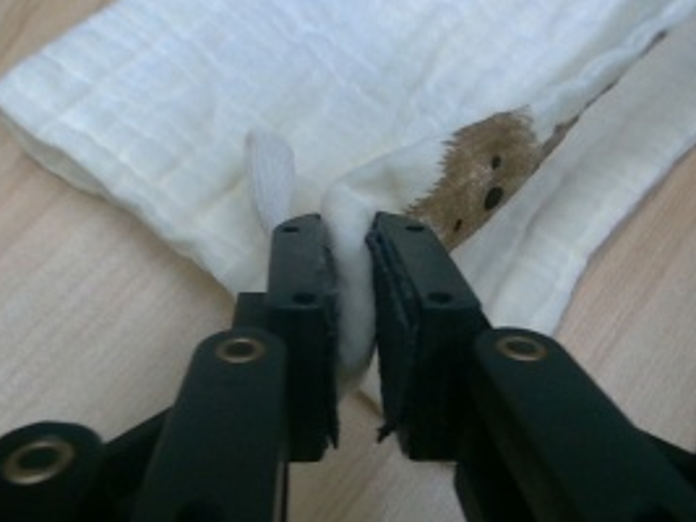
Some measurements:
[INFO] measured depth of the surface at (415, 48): 16.2 centimetres
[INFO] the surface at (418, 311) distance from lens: 8.1 centimetres
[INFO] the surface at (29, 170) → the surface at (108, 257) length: 3.2 centimetres
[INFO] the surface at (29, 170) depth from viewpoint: 13.5 centimetres
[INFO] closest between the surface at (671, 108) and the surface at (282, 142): the surface at (282, 142)
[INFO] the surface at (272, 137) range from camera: 13.4 centimetres
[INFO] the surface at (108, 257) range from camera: 13.0 centimetres
